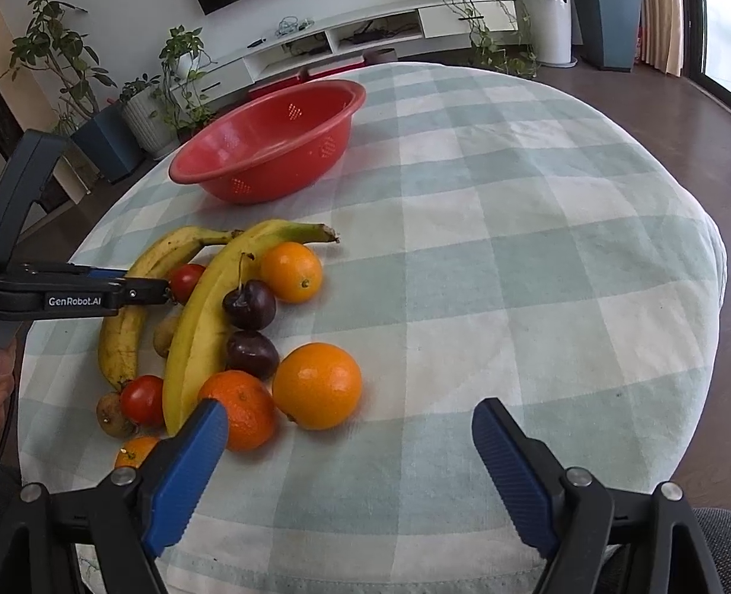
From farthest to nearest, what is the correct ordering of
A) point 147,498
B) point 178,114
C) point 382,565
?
point 178,114
point 382,565
point 147,498

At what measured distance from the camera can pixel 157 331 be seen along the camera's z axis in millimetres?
206

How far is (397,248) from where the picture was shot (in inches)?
8.95

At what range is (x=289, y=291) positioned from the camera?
203 millimetres

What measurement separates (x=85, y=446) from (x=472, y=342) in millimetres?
261

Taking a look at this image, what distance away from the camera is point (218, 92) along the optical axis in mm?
1757

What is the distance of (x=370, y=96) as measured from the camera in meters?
0.424

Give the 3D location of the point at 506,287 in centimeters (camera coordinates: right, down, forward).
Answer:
(7.7, -0.5, 18.7)

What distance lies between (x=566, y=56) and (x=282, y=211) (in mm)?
2124

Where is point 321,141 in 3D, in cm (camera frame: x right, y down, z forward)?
(-3.3, -12.0, 26.2)

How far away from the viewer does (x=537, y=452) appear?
0.078 m

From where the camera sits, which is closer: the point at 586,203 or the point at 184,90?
the point at 586,203

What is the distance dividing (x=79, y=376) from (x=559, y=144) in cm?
45.5

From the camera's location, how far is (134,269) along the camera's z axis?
0.764 feet

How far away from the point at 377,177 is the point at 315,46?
2.128 metres

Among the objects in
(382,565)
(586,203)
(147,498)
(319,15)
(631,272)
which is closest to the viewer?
(147,498)

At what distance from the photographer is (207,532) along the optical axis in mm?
134

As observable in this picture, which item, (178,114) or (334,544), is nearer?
(334,544)

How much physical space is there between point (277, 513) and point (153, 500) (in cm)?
9.6

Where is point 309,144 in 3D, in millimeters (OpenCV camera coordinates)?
(-41, -115, 255)

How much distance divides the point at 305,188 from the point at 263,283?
0.134 m

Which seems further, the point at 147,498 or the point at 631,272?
the point at 631,272

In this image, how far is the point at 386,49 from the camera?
177.0cm
